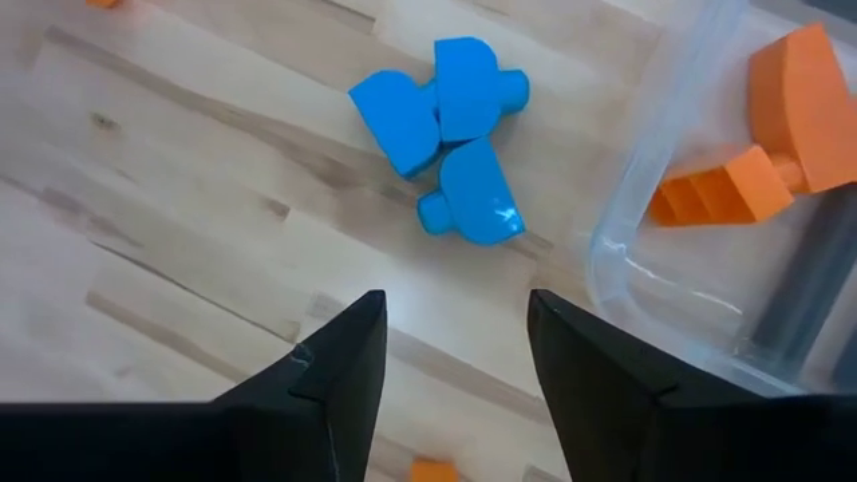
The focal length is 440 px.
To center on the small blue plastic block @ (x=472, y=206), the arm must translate right.
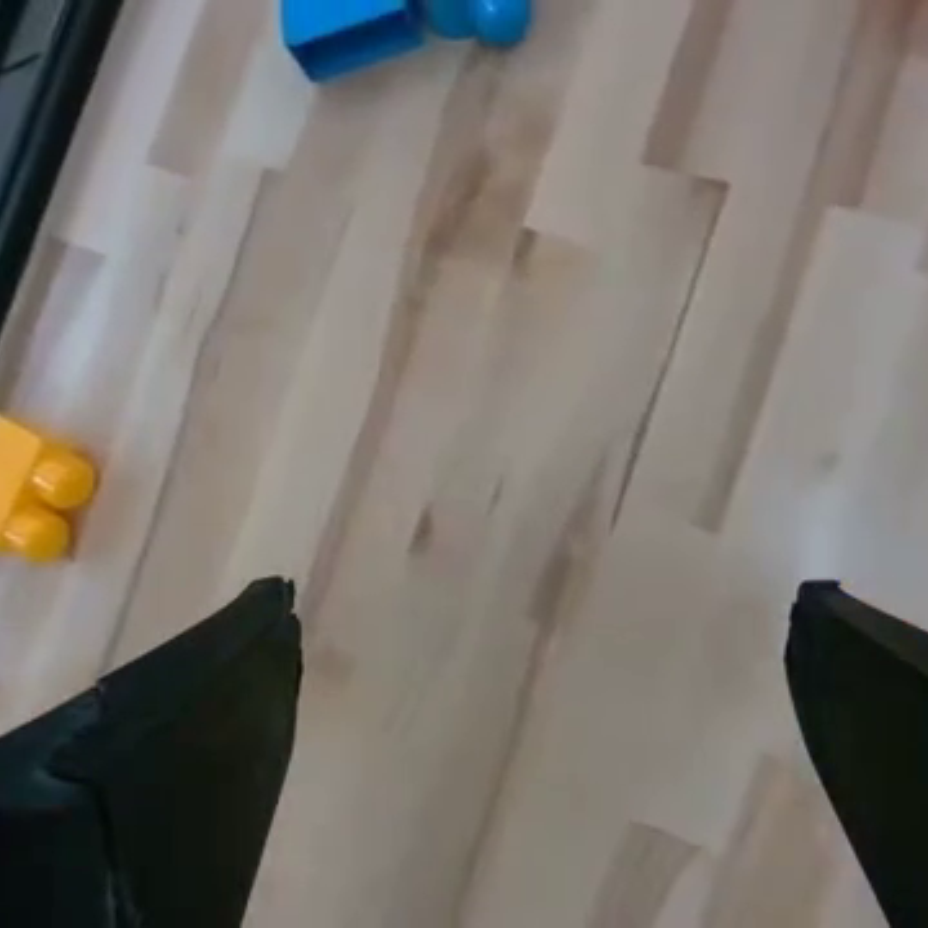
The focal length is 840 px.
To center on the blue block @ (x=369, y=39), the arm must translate left.
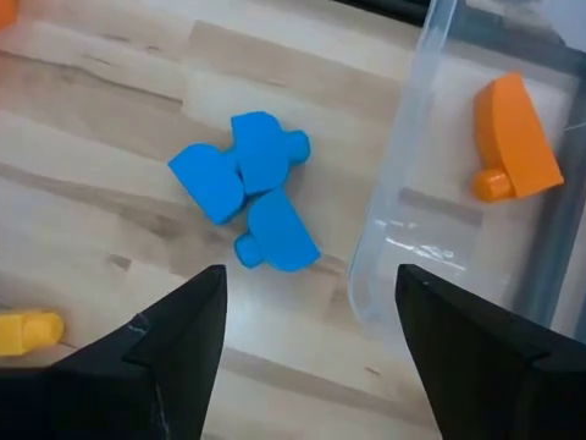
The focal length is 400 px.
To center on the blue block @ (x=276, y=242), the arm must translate left.
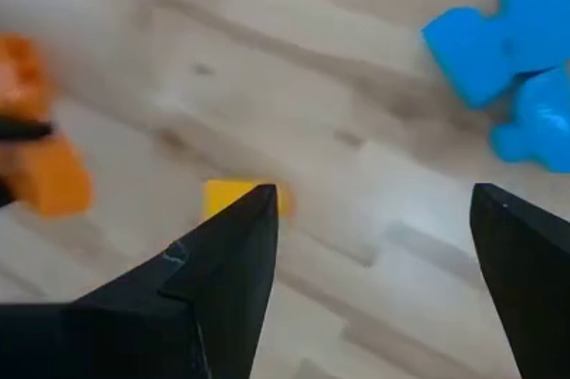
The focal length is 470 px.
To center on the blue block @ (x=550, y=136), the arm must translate right.
